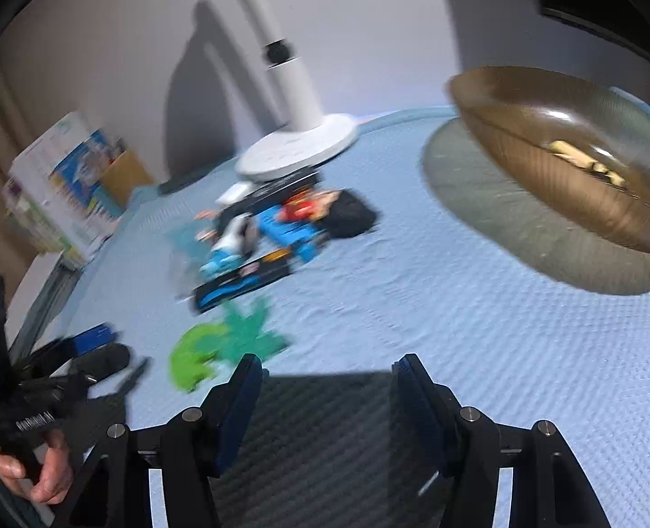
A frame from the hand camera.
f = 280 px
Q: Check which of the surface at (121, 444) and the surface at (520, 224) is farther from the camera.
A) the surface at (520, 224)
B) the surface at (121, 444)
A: A
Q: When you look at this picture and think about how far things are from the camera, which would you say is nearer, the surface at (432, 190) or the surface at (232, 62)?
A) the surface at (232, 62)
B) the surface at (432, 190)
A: B
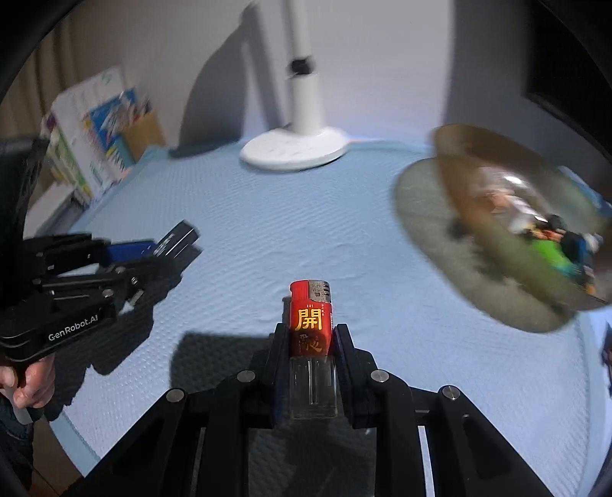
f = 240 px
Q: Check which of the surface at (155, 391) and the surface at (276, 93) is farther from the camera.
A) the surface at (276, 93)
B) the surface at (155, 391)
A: A
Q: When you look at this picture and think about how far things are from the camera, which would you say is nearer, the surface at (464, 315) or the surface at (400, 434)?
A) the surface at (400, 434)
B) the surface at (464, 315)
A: A
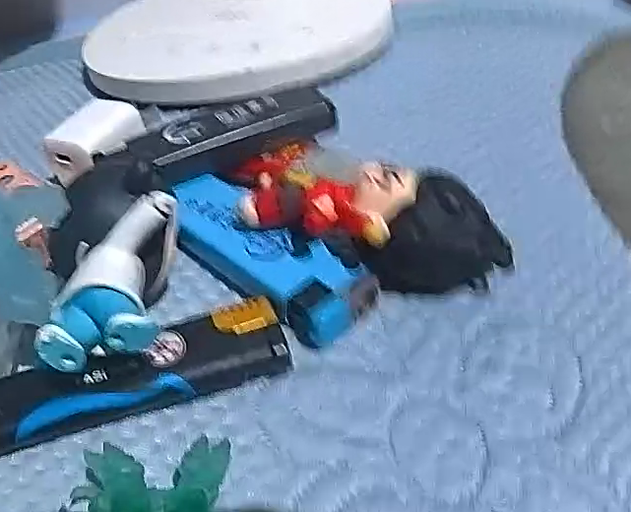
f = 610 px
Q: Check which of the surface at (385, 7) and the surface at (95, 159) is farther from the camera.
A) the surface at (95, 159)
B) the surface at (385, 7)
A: B
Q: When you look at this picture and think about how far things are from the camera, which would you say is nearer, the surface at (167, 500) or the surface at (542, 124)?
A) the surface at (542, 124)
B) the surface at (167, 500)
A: B
